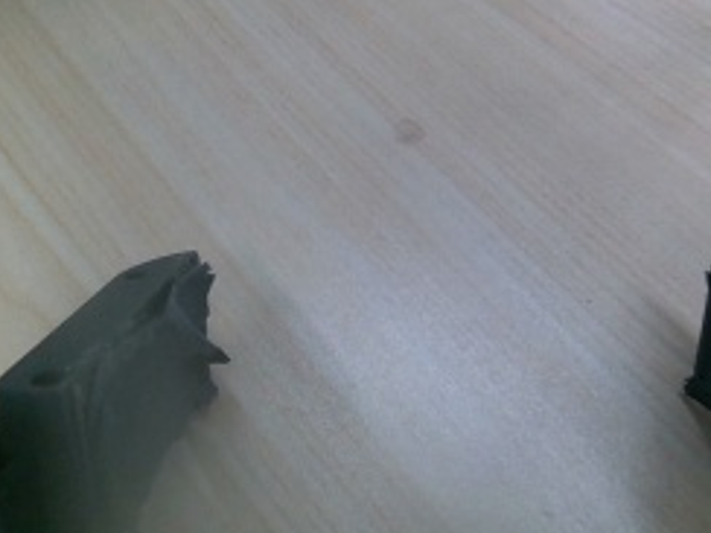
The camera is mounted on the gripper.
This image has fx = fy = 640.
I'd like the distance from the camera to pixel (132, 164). About 127 millimeters.
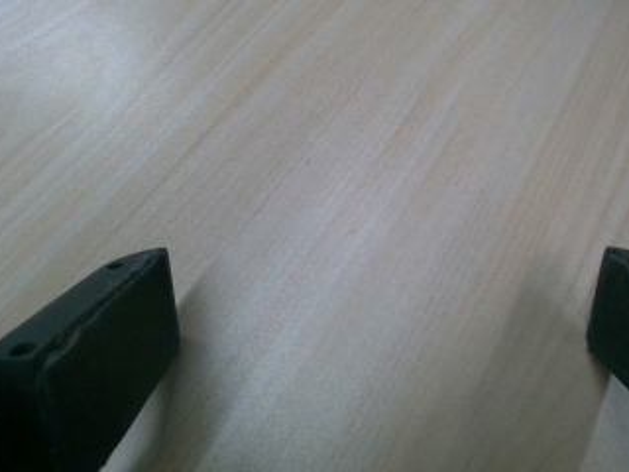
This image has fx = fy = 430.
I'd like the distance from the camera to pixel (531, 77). About 133 millimeters.
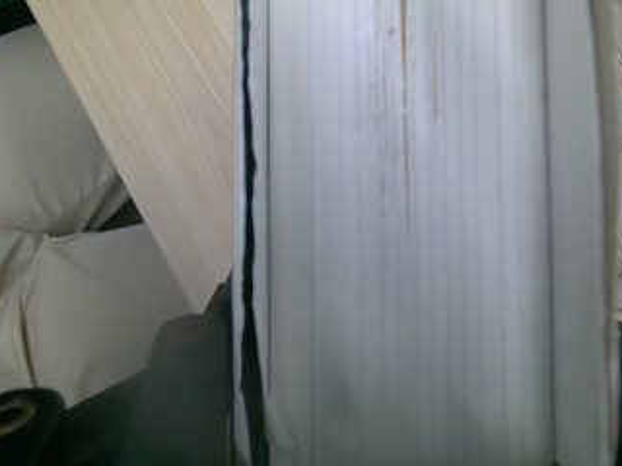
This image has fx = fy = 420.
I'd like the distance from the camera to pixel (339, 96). About 65 millimeters.
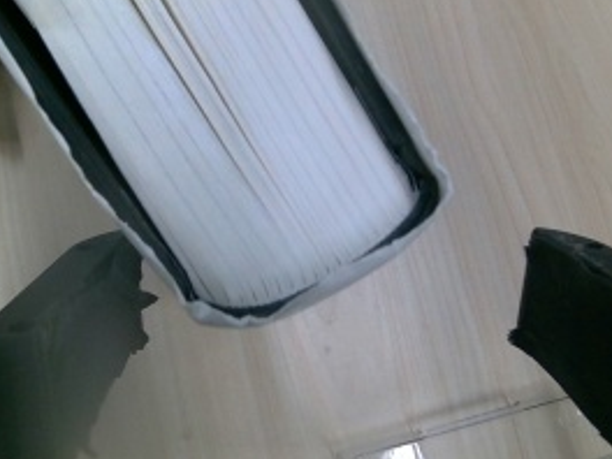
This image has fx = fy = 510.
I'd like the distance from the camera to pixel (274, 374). About 268 millimeters.
